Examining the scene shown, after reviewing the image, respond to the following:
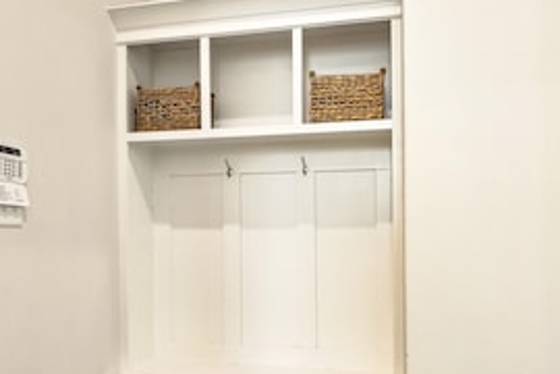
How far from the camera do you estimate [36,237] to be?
1618 millimetres

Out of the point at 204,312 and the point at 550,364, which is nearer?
the point at 550,364

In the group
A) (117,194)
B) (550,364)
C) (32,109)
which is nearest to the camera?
(550,364)

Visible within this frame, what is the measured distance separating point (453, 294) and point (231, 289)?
117cm

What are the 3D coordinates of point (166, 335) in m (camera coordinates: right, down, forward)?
(-0.57, 0.75, 2.35)

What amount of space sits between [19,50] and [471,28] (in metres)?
1.40

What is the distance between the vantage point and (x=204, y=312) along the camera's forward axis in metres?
2.34

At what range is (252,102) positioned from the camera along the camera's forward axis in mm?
2413

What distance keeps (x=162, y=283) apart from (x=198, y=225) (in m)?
0.34

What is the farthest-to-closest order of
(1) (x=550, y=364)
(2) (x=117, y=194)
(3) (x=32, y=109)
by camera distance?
(2) (x=117, y=194) → (3) (x=32, y=109) → (1) (x=550, y=364)

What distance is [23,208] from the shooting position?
5.14 ft

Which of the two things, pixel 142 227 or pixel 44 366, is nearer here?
pixel 44 366

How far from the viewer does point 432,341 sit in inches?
56.4

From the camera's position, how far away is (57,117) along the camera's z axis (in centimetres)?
178

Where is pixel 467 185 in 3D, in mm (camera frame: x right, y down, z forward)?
(538, 10, 1461)

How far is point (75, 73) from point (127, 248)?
0.74m

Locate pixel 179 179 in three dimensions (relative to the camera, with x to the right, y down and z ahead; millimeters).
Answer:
(-503, -18, 2422)

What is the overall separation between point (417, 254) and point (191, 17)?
1377 millimetres

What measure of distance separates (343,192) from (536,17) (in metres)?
1.02

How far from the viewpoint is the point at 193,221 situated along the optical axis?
2.39 metres

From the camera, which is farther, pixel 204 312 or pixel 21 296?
pixel 204 312

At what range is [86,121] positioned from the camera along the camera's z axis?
196 centimetres

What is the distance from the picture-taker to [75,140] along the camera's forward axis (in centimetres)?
188
